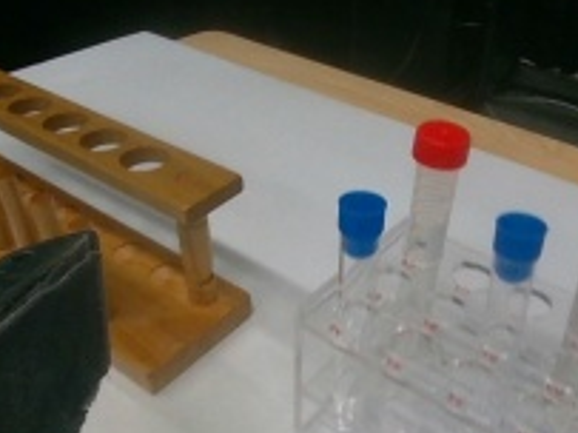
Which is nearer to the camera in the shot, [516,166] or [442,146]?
[442,146]

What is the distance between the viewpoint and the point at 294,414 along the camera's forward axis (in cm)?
25.9

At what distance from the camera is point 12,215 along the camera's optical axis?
31.6 cm

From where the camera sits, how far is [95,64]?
0.617 m

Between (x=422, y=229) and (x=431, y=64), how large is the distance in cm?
149.7

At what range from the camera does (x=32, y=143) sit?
31.8 cm

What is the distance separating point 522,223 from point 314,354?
5.51 inches

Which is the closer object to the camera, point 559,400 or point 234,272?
point 559,400

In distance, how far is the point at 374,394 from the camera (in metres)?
0.234

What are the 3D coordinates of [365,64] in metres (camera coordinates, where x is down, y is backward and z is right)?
(-0.425, -1.717, 0.217)

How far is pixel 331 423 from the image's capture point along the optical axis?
0.872 ft

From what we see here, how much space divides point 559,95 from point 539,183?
1.774m

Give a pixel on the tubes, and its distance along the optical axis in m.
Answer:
(439, 143), 0.220 m

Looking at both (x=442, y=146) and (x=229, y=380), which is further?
(x=229, y=380)

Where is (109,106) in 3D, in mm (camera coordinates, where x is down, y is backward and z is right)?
(-93, -538, -150)

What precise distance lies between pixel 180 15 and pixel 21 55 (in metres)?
0.403

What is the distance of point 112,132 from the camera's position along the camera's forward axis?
318 mm

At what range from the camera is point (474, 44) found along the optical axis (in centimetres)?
169.7
